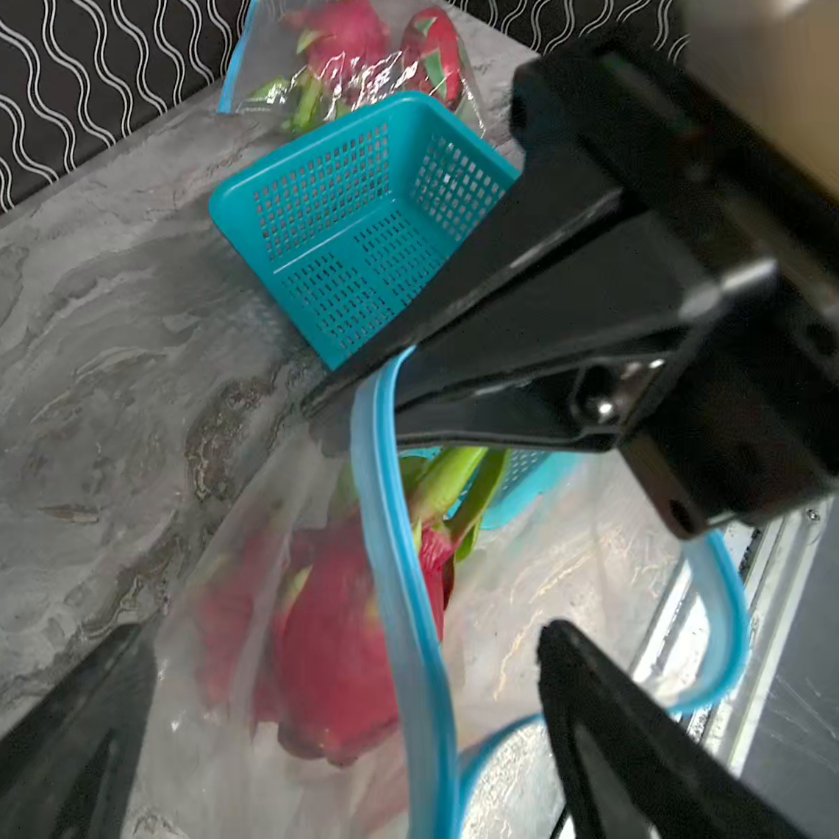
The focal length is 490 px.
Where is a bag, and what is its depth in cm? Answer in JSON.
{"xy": [339, 46], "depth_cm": 55.5}
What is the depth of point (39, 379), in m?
0.457
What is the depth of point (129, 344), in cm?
47.9
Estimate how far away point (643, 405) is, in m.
0.111
